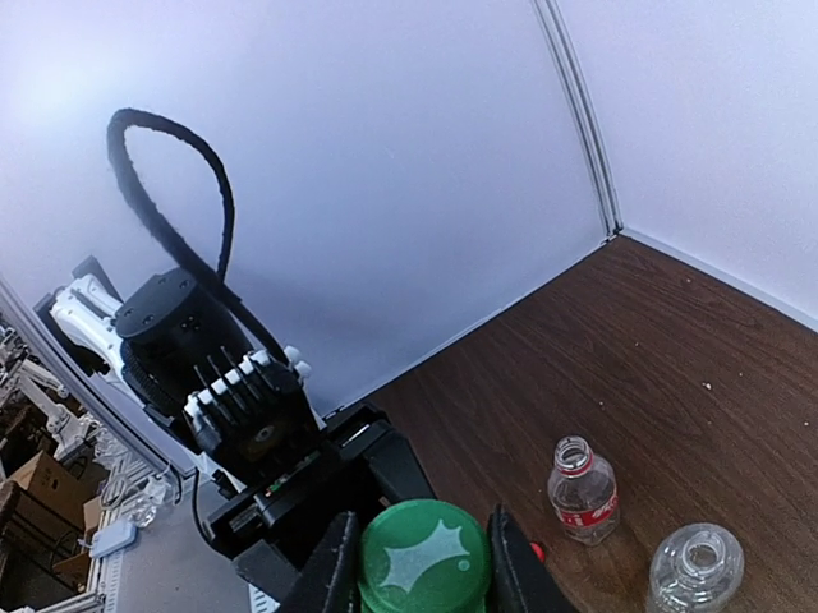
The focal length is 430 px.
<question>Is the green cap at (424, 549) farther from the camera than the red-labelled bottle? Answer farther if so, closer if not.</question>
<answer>Closer</answer>
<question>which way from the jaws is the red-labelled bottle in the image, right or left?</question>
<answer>Right</answer>
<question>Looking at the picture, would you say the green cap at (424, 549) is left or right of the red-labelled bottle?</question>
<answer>Left</answer>
